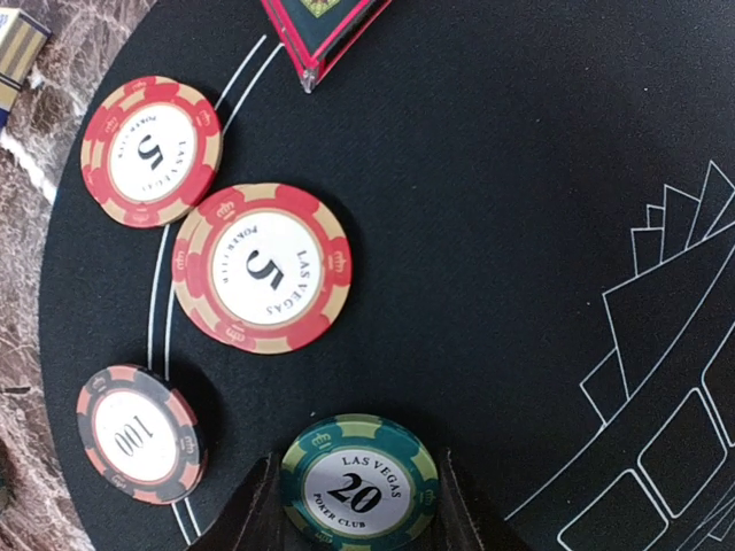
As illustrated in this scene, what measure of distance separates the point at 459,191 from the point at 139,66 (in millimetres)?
101

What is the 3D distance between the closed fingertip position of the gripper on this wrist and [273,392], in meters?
0.03

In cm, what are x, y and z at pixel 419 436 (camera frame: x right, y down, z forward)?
(1.6, 4.1, 9.5)

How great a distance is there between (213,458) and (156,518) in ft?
0.11

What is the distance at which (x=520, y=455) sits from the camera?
9.4 centimetres

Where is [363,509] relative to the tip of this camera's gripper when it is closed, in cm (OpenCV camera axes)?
(0.1, 0.5, -0.8)

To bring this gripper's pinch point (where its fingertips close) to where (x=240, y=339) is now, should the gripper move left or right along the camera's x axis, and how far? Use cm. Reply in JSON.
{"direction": "left", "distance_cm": 2.8}

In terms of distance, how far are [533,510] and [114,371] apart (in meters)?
0.12

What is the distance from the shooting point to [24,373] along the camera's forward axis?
0.10 meters

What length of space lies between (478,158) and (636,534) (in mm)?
140

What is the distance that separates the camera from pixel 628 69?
9.2cm

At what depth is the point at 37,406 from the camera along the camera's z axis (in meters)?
0.10

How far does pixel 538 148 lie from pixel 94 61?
0.462ft

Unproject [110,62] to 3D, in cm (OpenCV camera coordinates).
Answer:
(-8.0, -6.9, 9.8)

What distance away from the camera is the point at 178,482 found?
0.09 meters

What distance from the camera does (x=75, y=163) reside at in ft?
0.31

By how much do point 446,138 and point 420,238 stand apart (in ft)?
0.09

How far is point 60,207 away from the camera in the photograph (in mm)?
96

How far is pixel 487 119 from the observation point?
3.68 inches

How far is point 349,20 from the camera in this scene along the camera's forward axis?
3.49 inches

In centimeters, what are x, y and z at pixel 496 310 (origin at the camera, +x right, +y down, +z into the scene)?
(3.5, 0.9, 9.4)

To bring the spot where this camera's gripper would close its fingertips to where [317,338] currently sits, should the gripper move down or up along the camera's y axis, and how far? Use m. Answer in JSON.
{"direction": "up", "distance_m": 0.037}
